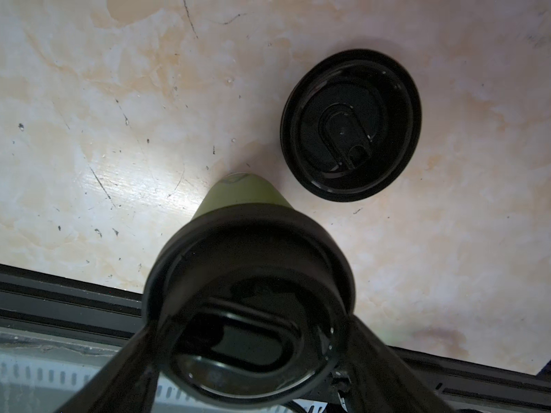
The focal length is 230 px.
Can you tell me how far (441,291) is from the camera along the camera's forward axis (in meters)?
0.274

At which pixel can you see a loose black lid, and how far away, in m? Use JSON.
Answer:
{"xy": [350, 125], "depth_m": 0.173}

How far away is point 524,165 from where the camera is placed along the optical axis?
0.233 metres

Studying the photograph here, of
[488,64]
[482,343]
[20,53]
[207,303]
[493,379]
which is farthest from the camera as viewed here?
[493,379]

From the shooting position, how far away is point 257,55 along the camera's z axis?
0.535 ft

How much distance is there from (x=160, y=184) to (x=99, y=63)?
0.088 metres

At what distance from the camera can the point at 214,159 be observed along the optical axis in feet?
0.601

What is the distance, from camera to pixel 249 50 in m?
0.161

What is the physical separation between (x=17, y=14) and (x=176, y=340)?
213mm

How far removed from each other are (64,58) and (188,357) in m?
0.193

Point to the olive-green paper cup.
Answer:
(239, 193)

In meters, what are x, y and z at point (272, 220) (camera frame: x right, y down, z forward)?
(-0.002, 0.004, 0.086)

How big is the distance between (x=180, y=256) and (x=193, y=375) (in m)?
0.040

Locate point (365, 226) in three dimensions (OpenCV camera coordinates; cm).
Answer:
(8.4, 1.7, 22.9)

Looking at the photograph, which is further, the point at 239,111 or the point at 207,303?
the point at 239,111

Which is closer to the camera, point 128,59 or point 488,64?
point 128,59

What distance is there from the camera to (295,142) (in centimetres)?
15.9

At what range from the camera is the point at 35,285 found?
0.634 feet

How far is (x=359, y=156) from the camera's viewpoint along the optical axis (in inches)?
7.07
